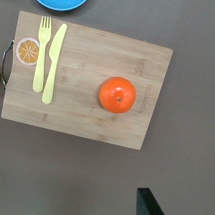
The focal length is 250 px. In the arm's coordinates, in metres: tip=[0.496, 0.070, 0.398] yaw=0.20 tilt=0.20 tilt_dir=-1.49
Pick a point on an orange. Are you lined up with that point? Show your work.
Orange: at (117, 95)
Going straight down, the gripper lands at: (78, 76)
Error right in the image ≈ 0.078 m
Error up in the image ≈ -0.029 m
Image right, in the arm's axes = (cos(yaw), sin(yaw)) = (cos(0.20), sin(0.20)) = (0.980, 0.199)
Image up, in the arm's axes = (-sin(yaw), cos(yaw)) = (-0.199, 0.980)
Move = error right * image right + error up * image up = 0.078 * (0.980, 0.199) + (-0.029) * (-0.199, 0.980) = (0.082, -0.013) m
Goal = tip + move = (0.496, 0.070) + (0.082, -0.013) = (0.578, 0.057) m
Length of the move = sqrt(0.082^2 + (-0.013)^2) = 0.083 m
Lined up (within 0.02 m)? 0.083 >= 0.02, so no
